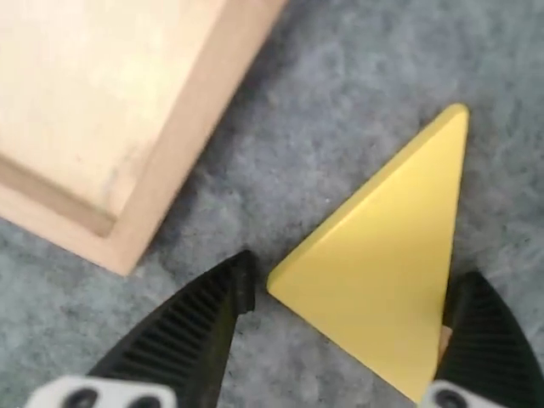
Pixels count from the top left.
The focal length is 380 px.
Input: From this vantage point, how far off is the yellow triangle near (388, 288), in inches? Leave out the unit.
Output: 4.4
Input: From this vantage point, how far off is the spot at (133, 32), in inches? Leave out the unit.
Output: 3.6
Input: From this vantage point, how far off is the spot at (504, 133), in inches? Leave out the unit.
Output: 3.7
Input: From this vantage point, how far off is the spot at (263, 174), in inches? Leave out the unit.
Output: 4.1
